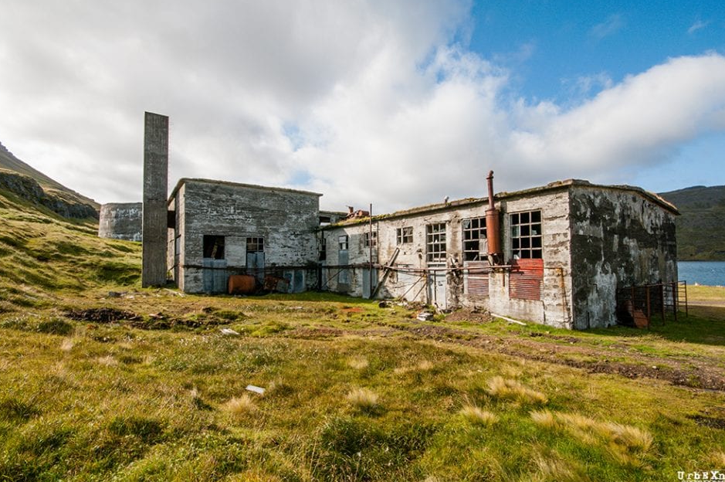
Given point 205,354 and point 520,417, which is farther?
point 205,354

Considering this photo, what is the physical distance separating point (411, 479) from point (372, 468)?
1.54 feet

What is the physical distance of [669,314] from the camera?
17.3m

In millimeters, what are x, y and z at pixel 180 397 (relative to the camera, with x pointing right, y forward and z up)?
(-2846, 5258, -2449)

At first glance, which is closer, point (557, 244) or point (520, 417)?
point (520, 417)

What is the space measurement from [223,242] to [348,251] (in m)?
9.43

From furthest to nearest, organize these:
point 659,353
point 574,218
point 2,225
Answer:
1. point 2,225
2. point 574,218
3. point 659,353

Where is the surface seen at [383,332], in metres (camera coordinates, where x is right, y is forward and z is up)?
(0.80, 12.72, -3.50)

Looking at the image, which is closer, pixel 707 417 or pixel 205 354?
pixel 707 417

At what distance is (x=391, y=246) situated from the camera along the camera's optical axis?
21.4m

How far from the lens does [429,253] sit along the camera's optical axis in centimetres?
1895

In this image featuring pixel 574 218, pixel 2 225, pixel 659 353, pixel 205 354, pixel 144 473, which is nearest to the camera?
pixel 144 473

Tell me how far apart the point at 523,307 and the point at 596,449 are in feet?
35.1

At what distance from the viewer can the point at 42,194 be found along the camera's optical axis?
63.1 m

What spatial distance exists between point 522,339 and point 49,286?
23268 mm

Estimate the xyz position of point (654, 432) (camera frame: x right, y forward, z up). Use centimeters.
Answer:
(424, 479, -279)

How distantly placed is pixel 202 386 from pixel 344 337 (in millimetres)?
5358

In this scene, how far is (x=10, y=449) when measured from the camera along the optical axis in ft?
11.1

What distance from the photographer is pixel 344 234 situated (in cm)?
2527

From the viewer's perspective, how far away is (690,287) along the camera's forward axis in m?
31.8

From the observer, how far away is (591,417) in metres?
5.26

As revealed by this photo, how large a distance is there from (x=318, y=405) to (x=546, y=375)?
5.14m

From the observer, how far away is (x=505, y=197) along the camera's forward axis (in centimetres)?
1524
